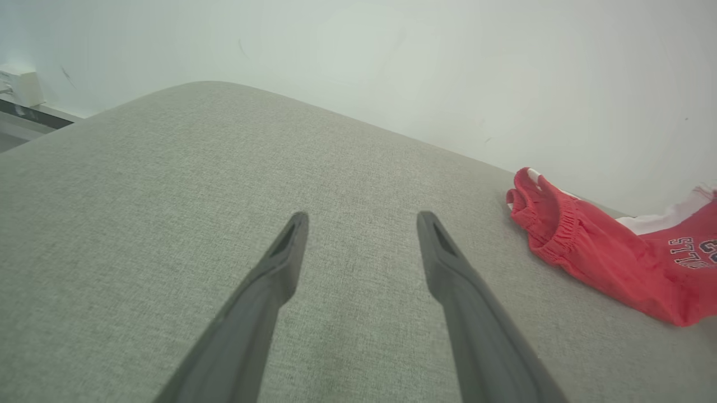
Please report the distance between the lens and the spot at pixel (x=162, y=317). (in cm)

15.7

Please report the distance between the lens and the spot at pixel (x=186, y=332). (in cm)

15.5

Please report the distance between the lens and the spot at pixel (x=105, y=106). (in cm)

69.1

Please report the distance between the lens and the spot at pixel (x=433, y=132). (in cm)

64.1

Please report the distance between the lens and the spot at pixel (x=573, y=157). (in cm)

62.7

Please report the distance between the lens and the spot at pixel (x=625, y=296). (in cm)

24.6

